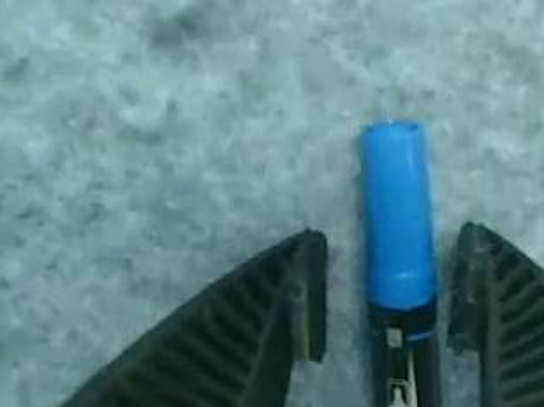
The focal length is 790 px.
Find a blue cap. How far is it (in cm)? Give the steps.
Position in the image: (395, 215)
Endpoints: (392, 121), (402, 310)
Apparent size = √((402 − 392)² + (310 − 121)²) = 189 px
True size ≈ 2.7 cm
Distance from the camera = focal length × true size ÷ apparent size = 790 × 2.7 ÷ 189 = 11.3 cm
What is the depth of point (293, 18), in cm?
11.2
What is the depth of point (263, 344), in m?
0.10
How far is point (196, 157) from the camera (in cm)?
11.6
